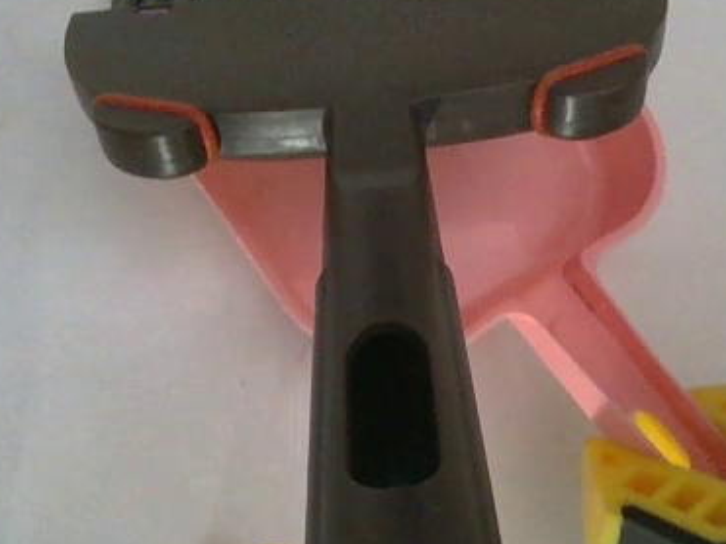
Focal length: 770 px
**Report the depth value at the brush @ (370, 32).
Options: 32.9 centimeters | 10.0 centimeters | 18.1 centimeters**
18.1 centimeters

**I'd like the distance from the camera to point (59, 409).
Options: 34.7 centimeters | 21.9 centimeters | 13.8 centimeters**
21.9 centimeters

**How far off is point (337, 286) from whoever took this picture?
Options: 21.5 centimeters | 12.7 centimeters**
12.7 centimeters

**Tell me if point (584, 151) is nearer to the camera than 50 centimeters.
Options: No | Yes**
Yes

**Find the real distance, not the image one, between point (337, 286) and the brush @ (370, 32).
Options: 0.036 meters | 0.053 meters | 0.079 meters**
0.079 meters

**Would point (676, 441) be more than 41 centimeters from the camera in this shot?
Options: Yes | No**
No

